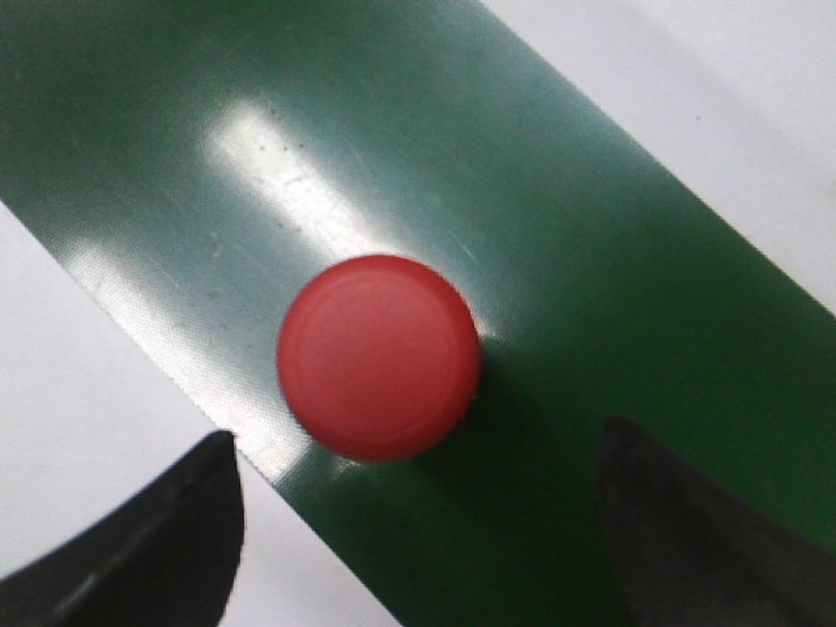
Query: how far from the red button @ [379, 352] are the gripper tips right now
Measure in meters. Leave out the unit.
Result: 0.026
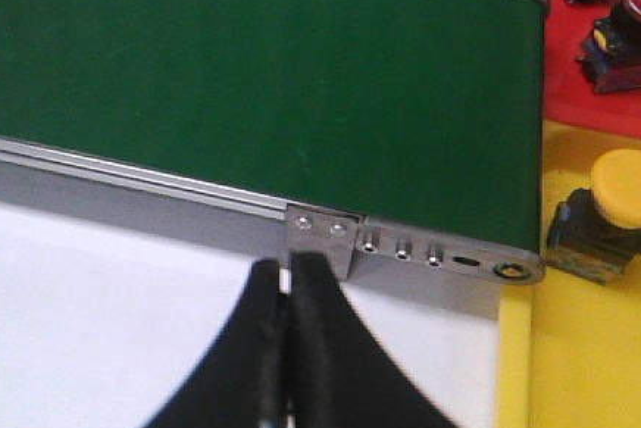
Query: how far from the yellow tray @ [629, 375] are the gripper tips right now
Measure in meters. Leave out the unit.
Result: 0.296
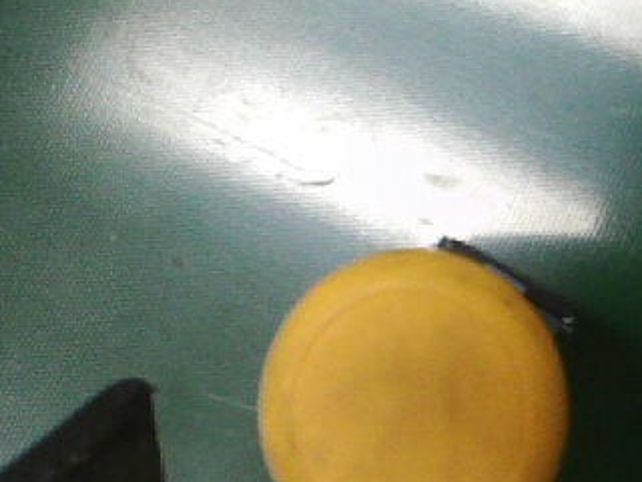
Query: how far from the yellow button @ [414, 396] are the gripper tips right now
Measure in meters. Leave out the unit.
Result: 0.011
